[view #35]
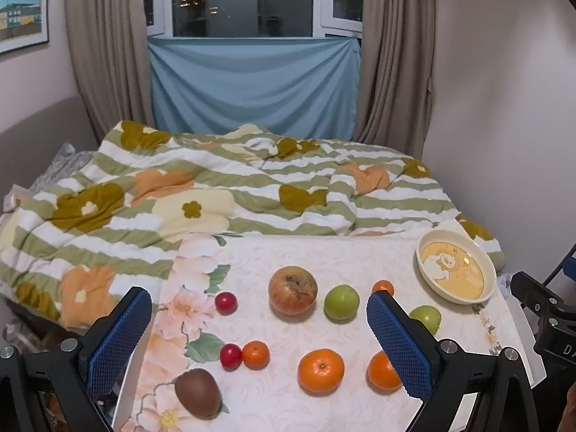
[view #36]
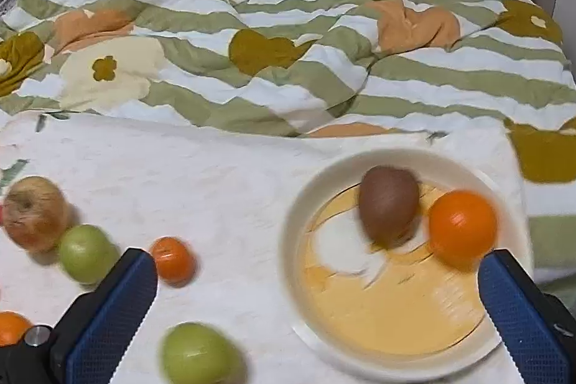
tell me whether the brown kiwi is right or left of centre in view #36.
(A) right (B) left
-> (A)
